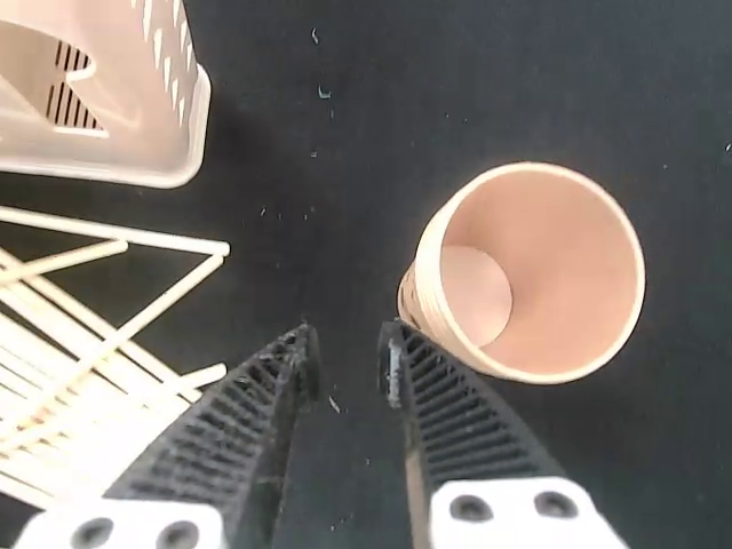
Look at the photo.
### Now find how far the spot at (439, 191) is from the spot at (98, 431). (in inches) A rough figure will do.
8 in

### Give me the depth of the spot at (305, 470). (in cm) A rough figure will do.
25 cm

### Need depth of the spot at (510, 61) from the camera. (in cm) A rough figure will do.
30 cm

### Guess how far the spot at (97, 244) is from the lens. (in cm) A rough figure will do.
25 cm

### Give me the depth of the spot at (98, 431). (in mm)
243 mm

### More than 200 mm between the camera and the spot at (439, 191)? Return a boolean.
True

